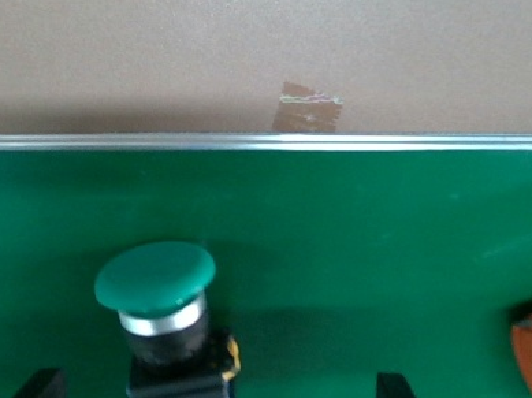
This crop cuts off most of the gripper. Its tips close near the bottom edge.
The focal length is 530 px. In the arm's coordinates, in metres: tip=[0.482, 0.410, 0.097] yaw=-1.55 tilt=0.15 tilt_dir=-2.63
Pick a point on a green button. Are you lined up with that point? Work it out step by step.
Green button: at (168, 356)
Spot straight below the gripper: (225, 370)
Gap right in the picture: about -0.018 m
Gap up in the picture: about 0.005 m
Picture right, in the arm's axes = (cos(yaw), sin(yaw)) = (cos(-1.55), sin(-1.55)) = (0.021, -1.000)
Picture up, in the arm's axes = (-sin(yaw), cos(yaw)) = (1.000, 0.021)
Move = gap right * picture right + gap up * picture up = -0.018 * (0.021, -1.000) + 0.005 * (1.000, 0.021) = (0.005, 0.018) m
Goal = tip + move = (0.482, 0.410) + (0.005, 0.018) = (0.487, 0.428) m
Distance to move = sqrt(0.005^2 + 0.018^2) = 0.019 m
Lined up (within 0.02 m)? 0.019 < 0.02, so yes
